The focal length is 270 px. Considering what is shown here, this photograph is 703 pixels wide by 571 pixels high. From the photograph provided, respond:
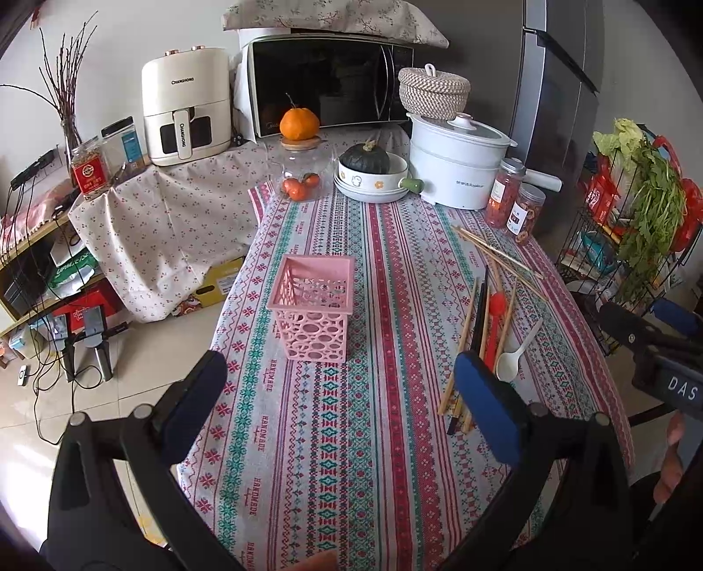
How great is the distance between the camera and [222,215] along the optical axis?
2.215ft

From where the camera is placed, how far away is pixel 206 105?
1.589 ft

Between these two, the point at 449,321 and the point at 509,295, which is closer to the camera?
the point at 449,321

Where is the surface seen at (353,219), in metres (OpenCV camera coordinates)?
(0.028, -0.110, 0.513)

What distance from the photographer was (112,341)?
24.73 inches

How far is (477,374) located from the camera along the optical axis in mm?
82

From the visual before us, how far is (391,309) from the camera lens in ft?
1.180

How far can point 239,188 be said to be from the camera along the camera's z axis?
0.649 metres

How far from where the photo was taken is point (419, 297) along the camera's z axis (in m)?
0.376

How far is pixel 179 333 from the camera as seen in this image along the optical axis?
2.225 ft

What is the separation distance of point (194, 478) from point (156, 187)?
623 millimetres

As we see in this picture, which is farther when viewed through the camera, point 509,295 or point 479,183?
point 479,183

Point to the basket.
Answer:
(314, 307)

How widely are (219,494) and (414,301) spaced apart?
0.340m

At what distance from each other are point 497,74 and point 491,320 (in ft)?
2.295

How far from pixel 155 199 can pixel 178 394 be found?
662 mm

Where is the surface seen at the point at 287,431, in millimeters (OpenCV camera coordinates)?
(-53, 158, 239)
